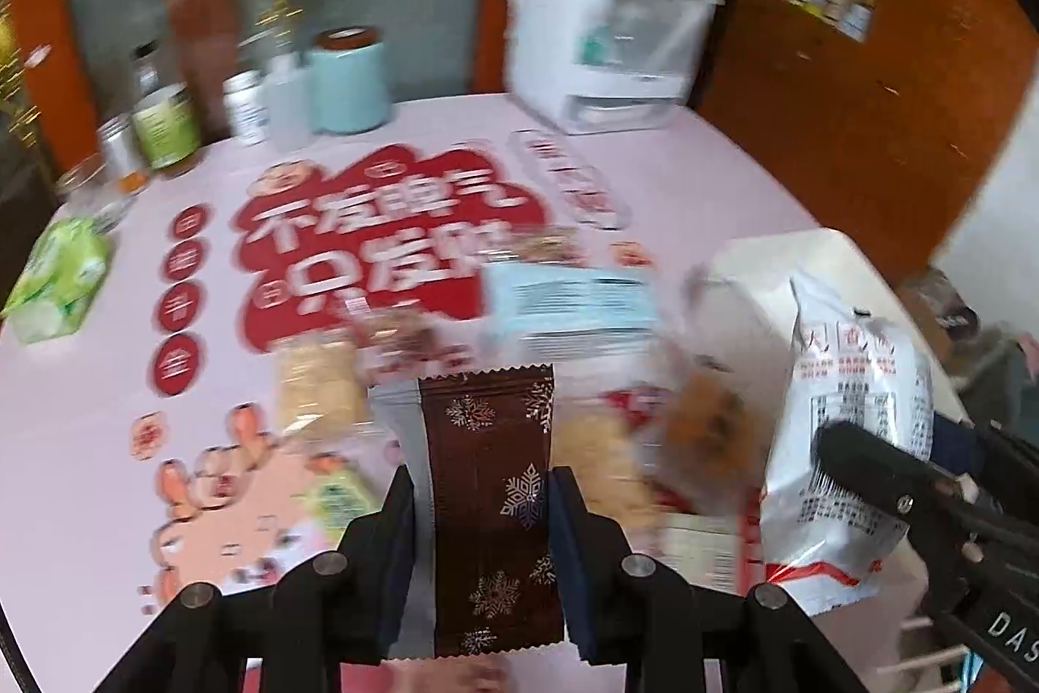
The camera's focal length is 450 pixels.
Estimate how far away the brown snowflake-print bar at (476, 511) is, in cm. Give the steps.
Actual size ≈ 2.8 cm
Edges: (434, 514), (543, 508)
Apparent size = √((543 - 434)² + (514 - 508)²) = 109 px
Distance = focal length × actual size / apparent size = 450 × 2.8 / 109 = 11.6 cm
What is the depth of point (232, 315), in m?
0.35
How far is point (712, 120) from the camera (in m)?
1.80
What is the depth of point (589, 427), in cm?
29.0
